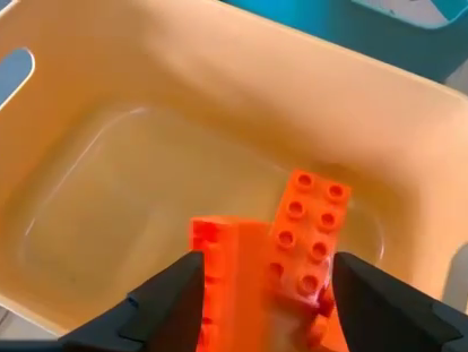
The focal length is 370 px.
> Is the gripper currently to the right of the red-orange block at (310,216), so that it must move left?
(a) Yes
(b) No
b
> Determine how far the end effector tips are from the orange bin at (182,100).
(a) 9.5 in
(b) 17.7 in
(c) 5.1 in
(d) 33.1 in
c
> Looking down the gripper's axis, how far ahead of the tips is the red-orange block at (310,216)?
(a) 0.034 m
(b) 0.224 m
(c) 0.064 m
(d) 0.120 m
c
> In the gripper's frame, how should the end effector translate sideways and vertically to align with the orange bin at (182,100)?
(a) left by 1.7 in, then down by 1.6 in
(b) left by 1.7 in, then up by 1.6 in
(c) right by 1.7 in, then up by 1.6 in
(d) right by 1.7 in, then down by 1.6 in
b
